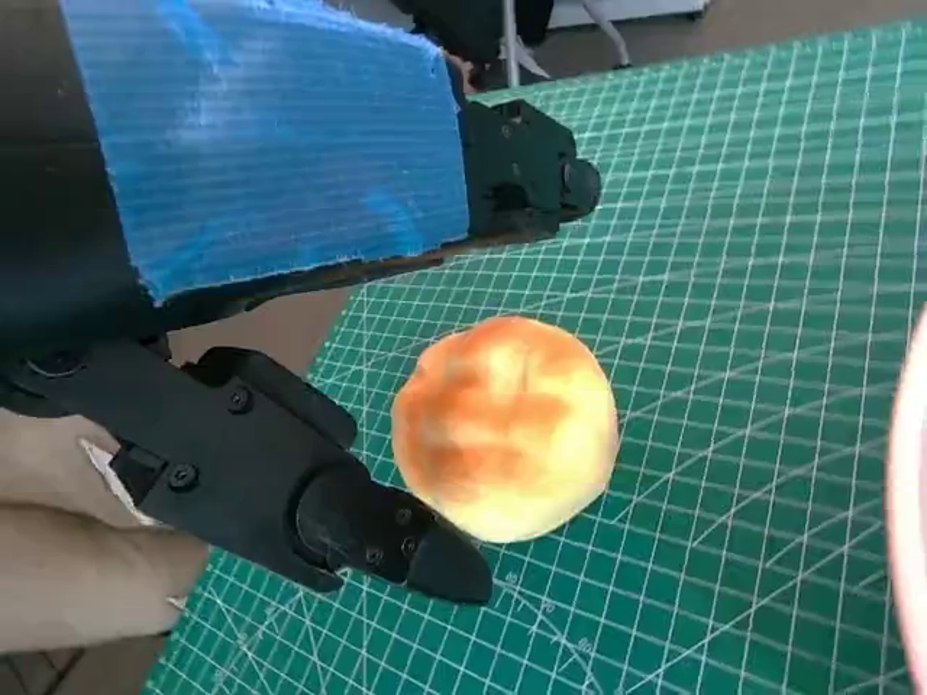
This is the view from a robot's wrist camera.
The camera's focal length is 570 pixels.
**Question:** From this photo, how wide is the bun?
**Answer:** 72mm

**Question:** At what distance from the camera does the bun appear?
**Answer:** 166mm

